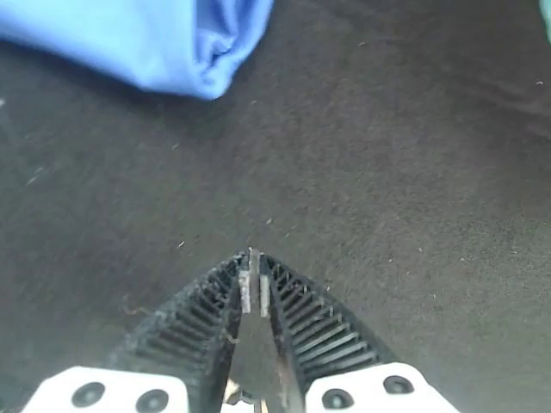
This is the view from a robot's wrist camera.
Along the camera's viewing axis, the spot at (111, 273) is 8.7 inches out.
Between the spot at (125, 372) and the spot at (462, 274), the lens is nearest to the spot at (125, 372).
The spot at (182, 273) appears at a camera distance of 8.8 inches.
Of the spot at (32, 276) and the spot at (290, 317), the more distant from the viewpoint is the spot at (32, 276).
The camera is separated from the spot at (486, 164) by 8.1 inches.
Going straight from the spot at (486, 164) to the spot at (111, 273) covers 8.4 inches.
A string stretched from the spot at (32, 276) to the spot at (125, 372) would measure 7.1 inches.
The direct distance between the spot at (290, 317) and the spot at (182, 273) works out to 5.4 inches.
